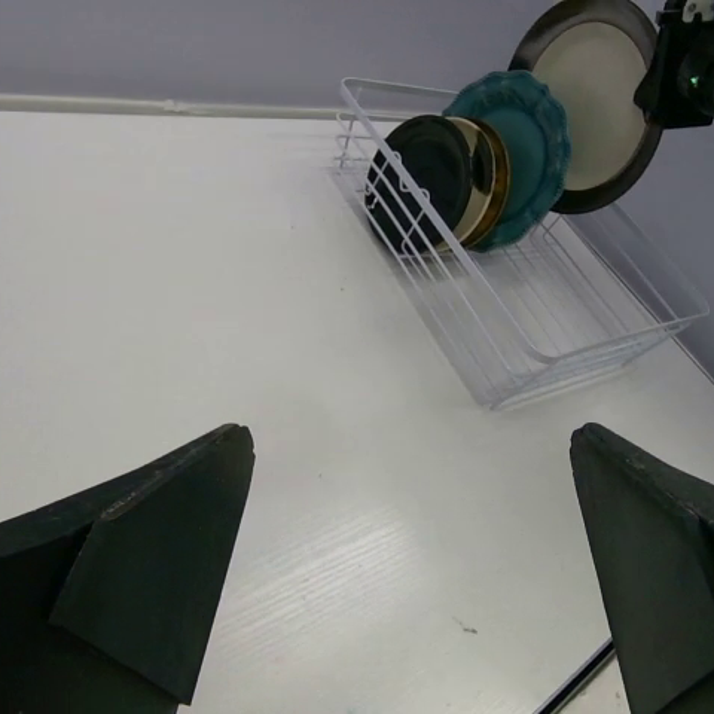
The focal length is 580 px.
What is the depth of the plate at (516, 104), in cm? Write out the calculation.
Physical size ≈ 18.2 cm
Opposite edges: (495, 74), (530, 227)
Apparent size = √((530 - 495)² + (227 - 74)²) = 157 px
Distance = focal length × physical size / apparent size = 580 × 18.2 / 157 = 67.2 cm
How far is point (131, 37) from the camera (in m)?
0.606
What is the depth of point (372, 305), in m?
0.604
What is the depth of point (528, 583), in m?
0.484
